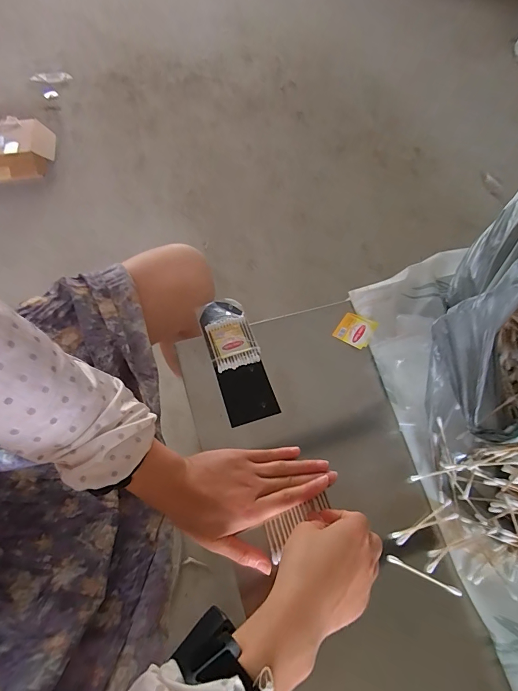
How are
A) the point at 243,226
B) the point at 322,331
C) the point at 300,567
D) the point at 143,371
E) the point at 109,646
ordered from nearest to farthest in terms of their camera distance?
the point at 300,567 → the point at 109,646 → the point at 143,371 → the point at 322,331 → the point at 243,226

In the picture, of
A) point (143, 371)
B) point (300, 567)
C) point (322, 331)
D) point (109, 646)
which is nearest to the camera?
point (300, 567)

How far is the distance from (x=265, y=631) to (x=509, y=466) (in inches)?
10.85

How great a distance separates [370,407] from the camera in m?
0.433

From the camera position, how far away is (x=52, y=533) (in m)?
0.356

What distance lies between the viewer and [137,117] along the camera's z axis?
1.831m

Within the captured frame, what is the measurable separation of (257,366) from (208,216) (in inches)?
44.66

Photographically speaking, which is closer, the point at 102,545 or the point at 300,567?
the point at 300,567

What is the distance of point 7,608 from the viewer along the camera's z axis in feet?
0.980

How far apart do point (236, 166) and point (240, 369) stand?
4.359 ft

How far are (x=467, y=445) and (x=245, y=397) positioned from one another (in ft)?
0.817

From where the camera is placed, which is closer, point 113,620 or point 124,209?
point 113,620

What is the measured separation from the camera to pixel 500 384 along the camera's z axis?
1.260 ft

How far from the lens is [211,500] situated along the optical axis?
12.89 inches

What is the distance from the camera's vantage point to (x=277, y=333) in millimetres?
482

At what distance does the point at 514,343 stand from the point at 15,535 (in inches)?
22.35

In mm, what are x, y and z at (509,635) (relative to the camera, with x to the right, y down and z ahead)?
(220, 254, 293)

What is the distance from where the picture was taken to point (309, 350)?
47.2 centimetres

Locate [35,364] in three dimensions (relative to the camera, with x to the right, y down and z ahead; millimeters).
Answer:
(-151, 14, 241)

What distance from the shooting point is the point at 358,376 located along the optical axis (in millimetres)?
452

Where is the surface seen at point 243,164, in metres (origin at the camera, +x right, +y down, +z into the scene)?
(-0.064, -0.741, 1.528)

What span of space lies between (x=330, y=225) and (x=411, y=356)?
3.623 feet

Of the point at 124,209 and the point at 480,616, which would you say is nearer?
the point at 480,616
